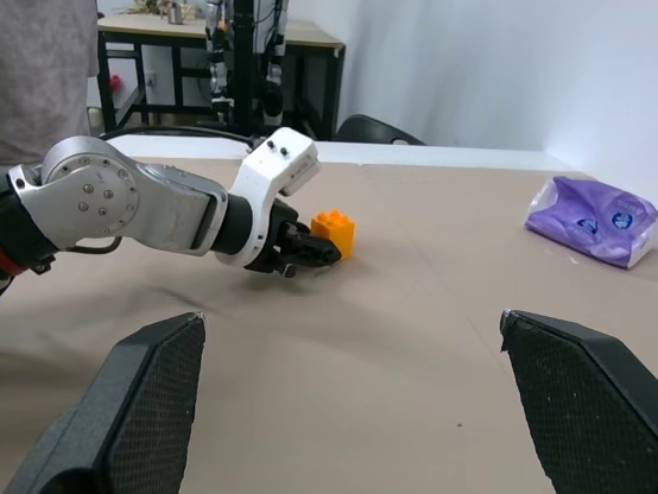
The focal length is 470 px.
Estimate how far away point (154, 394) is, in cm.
7.2
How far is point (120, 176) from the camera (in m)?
0.282
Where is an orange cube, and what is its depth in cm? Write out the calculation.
Position in the image: (334, 226)
Opposite edges: (317, 215), (353, 244)
Apparent span = √((353 − 317)² + (244 − 215)²) = 46 px
True span ≈ 4.4 cm
Depth = focal length × true span ÷ apparent span = 470 × 4.4 ÷ 46 = 45.0 cm
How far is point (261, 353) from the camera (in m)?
0.331
